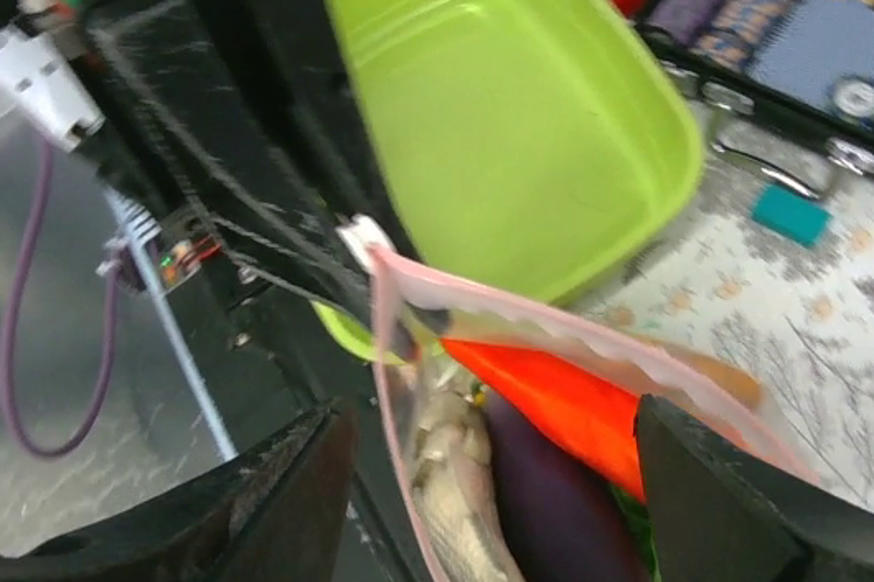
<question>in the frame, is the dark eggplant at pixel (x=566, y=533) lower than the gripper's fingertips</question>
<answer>yes</answer>
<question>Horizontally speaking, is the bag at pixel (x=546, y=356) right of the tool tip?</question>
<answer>yes</answer>
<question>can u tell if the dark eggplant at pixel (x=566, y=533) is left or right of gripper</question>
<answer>right</answer>
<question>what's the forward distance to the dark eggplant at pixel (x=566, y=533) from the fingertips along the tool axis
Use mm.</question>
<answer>roughly 17 millimetres</answer>
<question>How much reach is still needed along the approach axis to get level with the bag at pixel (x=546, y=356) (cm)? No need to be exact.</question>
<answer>roughly 6 centimetres</answer>
